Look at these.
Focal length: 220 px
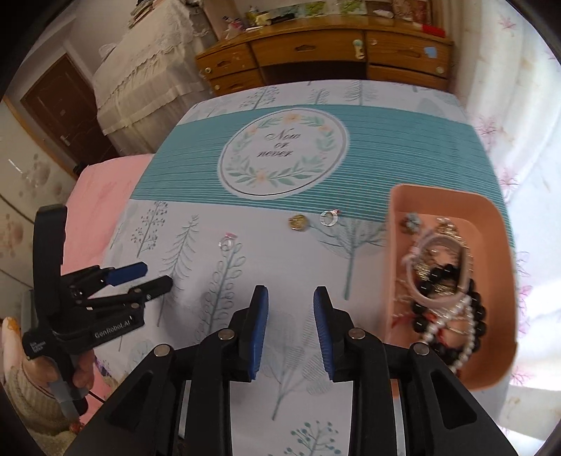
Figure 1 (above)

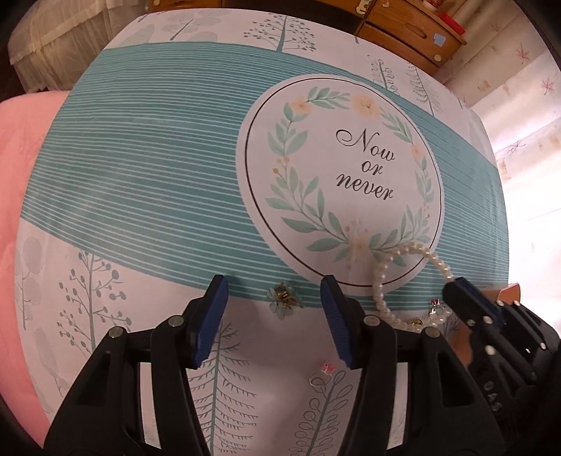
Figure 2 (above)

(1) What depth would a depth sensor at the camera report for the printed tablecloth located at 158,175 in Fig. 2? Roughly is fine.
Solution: That's 13 cm.
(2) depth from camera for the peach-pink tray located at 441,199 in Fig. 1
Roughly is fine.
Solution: 17 cm.
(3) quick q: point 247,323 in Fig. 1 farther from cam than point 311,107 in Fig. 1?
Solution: no
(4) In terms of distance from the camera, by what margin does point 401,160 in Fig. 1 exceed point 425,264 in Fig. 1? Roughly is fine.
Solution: 6 cm behind.
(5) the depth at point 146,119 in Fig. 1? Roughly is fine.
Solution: The depth is 112 cm.
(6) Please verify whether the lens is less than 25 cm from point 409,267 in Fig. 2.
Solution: yes
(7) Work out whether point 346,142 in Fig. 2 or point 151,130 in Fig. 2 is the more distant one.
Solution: I think point 346,142 in Fig. 2.
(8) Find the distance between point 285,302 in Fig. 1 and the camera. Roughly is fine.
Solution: Roughly 20 cm from the viewpoint.
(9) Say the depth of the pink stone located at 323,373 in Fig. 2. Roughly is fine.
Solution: That's 12 cm.
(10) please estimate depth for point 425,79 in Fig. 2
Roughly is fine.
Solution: About 22 cm from the camera.
